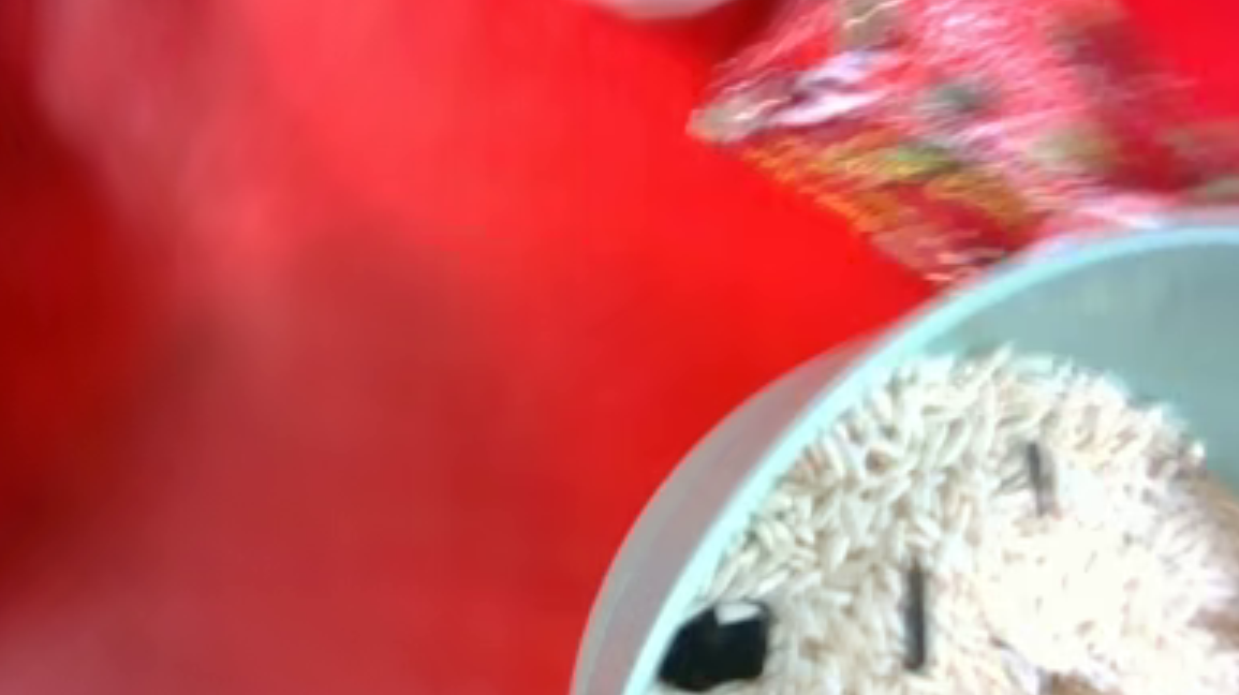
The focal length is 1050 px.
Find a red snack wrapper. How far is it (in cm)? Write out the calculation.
Position in the image: (950, 94)
Opposite edges: (877, 241), (1116, 2)
Span in the image = sqrt((1116 - 877)**2 + (241 - 2)**2) = 338 px
True span ~ 5.9 cm
Depth = focal length * true span / span in the image = 1050 * 5.9 / 338 = 18.3 cm
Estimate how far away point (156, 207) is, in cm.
19.7
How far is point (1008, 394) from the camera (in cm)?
12.0
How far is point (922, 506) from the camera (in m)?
0.121
